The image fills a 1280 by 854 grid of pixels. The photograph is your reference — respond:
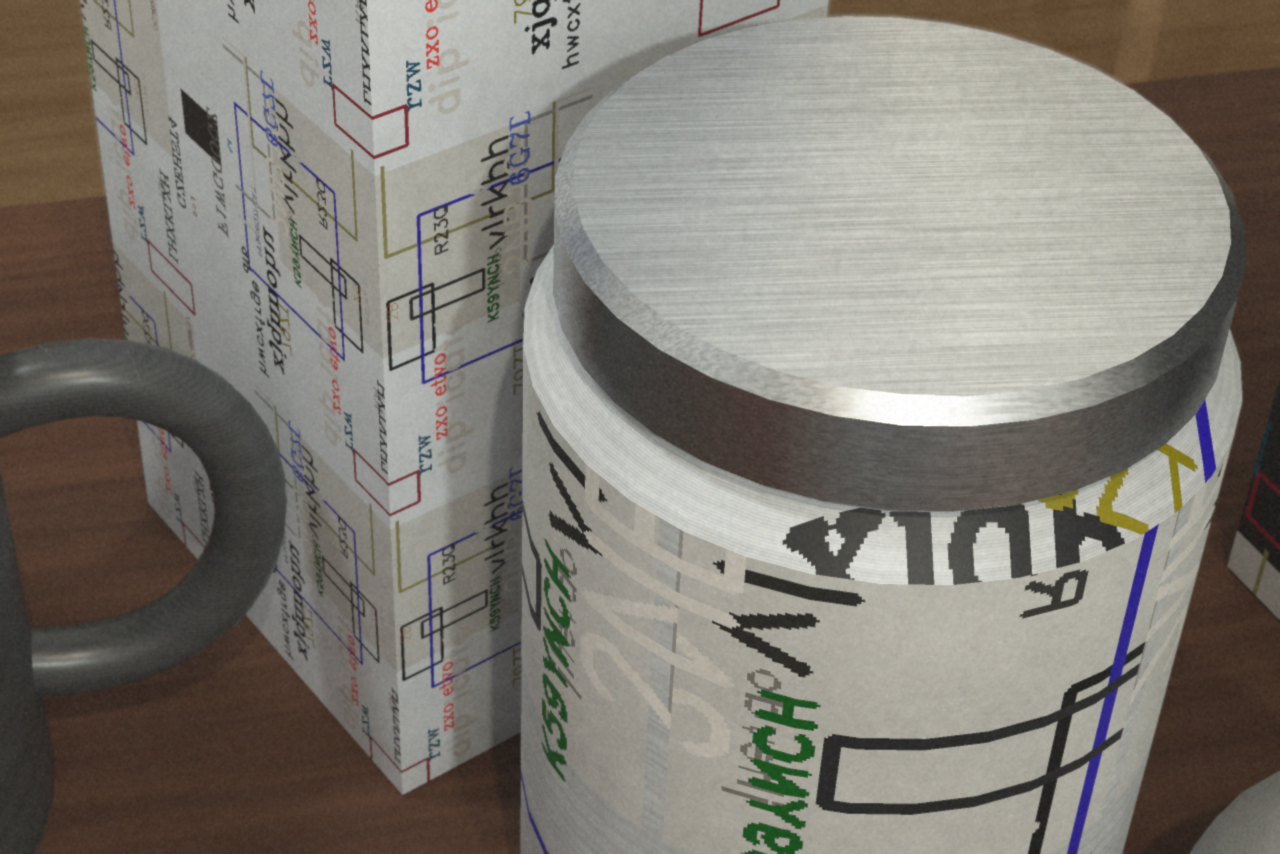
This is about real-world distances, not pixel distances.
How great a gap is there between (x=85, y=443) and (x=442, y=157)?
145mm

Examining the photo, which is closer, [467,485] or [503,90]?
[503,90]

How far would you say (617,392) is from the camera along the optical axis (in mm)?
239

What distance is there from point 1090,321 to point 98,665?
15.9 cm

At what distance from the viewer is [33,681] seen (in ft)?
1.06

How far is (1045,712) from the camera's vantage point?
0.25 meters

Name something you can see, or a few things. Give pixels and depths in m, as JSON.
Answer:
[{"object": "jar", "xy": [866, 448], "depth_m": 0.224}]

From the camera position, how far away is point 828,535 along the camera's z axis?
232 mm

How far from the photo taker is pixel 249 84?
287mm

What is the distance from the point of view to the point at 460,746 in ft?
1.12

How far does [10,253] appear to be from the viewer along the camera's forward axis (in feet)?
1.43

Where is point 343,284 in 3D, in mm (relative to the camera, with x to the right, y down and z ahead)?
(-36, -17, 287)

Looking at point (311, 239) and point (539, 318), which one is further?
point (311, 239)

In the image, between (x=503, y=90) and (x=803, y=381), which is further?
(x=503, y=90)

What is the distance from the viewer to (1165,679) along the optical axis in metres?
0.27

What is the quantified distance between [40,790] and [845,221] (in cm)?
15.4

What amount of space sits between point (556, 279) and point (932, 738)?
0.06m

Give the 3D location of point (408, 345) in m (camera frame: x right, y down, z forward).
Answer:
(-0.028, -0.010, 0.287)
